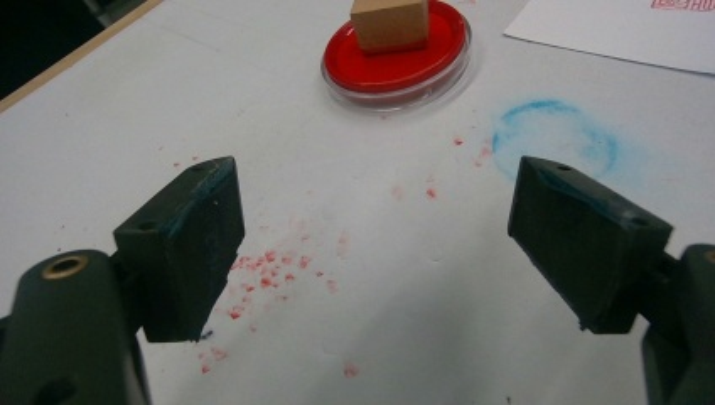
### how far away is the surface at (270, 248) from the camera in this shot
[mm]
Somewhere near 157 millimetres.

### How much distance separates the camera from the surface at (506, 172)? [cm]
The depth is 14.7 centimetres.

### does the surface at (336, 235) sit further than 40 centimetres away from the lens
no

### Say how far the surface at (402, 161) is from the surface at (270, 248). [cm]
Somewhere around 6.9 centimetres.

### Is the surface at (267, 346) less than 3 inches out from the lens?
no

